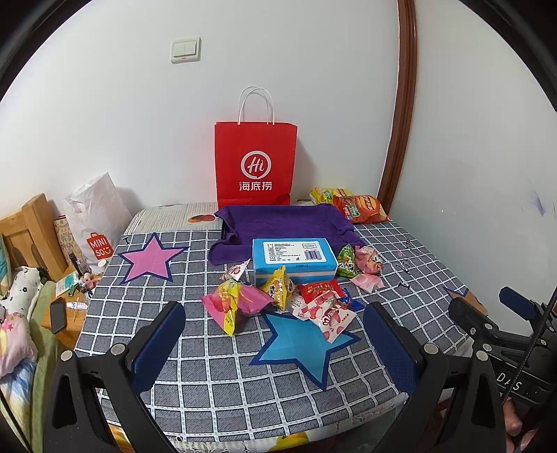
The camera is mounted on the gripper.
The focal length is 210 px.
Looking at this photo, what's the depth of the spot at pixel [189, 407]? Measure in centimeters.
20.0 cm
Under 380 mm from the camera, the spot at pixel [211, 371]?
yes
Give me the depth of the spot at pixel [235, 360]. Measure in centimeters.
26.9 cm
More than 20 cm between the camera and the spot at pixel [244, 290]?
yes
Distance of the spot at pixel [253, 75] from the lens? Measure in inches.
19.8 in
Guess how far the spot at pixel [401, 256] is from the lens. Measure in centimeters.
51.4 cm
